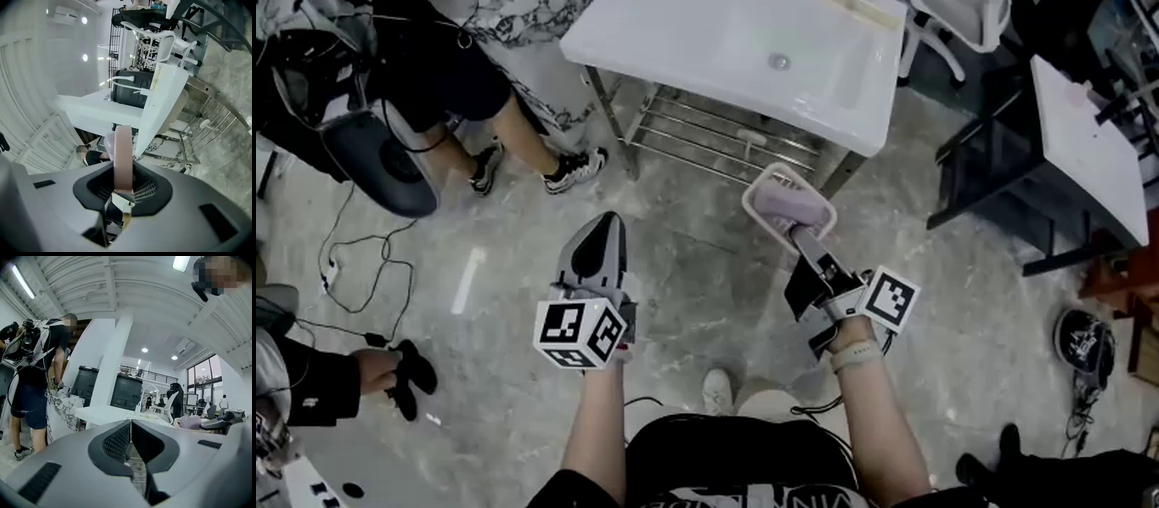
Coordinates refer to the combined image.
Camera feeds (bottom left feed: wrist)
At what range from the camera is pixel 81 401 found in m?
0.851

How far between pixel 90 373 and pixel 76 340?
2008 mm

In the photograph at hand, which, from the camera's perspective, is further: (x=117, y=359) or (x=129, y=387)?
(x=129, y=387)

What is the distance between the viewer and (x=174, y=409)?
1355 millimetres

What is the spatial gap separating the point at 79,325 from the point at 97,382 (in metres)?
2.464

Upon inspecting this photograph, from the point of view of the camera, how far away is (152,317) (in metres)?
1.305

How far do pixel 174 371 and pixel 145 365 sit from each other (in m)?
2.996

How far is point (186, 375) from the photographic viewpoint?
19.683ft

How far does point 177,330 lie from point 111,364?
1.825 meters

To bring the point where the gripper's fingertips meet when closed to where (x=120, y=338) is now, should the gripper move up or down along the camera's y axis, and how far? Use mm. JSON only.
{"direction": "up", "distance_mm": 786}

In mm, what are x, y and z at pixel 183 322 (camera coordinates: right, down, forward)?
(1468, -1559, 1297)

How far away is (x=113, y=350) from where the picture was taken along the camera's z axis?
1.064 m

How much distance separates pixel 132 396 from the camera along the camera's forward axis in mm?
1273

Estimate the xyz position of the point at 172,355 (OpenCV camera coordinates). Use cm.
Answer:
(401.1, -237.3, 560.5)

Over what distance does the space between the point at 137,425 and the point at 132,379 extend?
124.1 cm

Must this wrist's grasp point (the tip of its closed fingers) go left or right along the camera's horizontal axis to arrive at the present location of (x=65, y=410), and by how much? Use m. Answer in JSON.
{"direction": "left", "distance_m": 0.622}

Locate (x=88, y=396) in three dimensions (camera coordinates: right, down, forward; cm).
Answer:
(-66.9, 26.0, 125.1)

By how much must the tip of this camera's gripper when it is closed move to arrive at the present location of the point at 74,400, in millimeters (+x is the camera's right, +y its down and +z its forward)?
(-586, 148, 607)

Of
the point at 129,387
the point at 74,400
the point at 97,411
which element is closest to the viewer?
the point at 97,411

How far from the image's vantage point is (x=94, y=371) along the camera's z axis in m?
1.362

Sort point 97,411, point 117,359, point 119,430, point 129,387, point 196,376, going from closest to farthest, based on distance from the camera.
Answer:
point 119,430
point 97,411
point 117,359
point 129,387
point 196,376

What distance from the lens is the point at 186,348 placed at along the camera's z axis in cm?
440.7

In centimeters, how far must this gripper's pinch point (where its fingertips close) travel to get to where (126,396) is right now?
115.3

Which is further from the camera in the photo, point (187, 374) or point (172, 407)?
point (187, 374)

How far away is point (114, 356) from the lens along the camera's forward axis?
3.421 ft

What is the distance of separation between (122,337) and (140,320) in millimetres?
914

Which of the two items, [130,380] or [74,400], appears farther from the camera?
[130,380]
